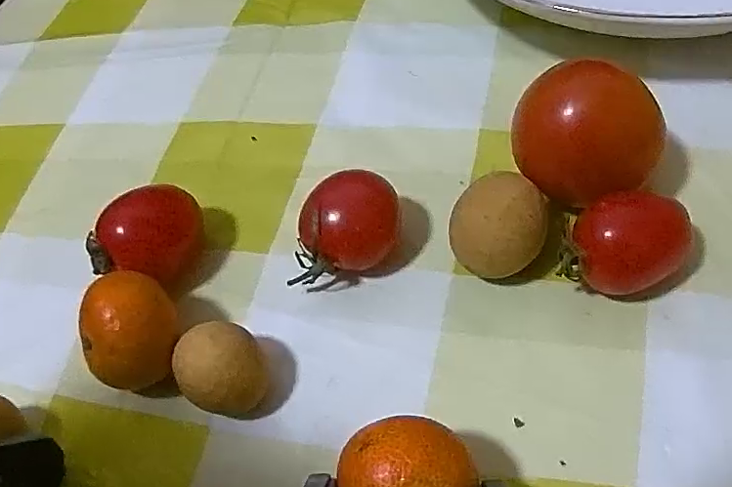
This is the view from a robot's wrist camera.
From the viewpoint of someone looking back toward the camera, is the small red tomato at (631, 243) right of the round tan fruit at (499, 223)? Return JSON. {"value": "no"}
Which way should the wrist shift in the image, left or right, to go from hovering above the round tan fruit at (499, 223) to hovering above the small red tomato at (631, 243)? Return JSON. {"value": "right"}
